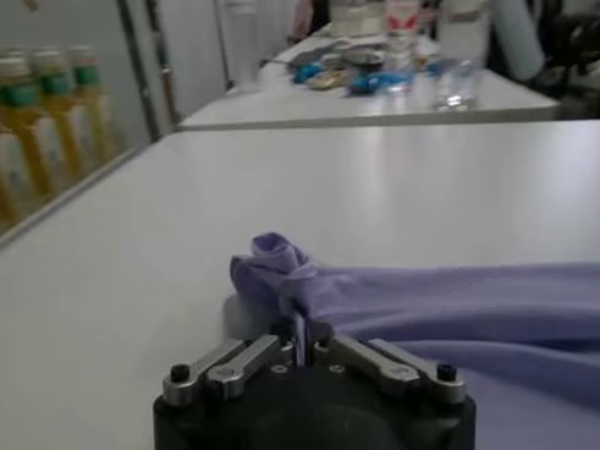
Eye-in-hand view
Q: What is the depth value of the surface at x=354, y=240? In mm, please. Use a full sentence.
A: The range from the camera to the surface at x=354, y=240 is 314mm.
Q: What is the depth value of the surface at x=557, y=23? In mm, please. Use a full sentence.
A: The range from the camera to the surface at x=557, y=23 is 3142mm.
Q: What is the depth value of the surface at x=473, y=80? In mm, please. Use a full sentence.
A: The range from the camera to the surface at x=473, y=80 is 636mm.
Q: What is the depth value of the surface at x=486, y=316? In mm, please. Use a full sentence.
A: The range from the camera to the surface at x=486, y=316 is 248mm.
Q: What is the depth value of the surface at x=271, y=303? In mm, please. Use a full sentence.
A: The range from the camera to the surface at x=271, y=303 is 261mm.
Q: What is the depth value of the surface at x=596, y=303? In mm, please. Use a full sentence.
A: The range from the camera to the surface at x=596, y=303 is 242mm.
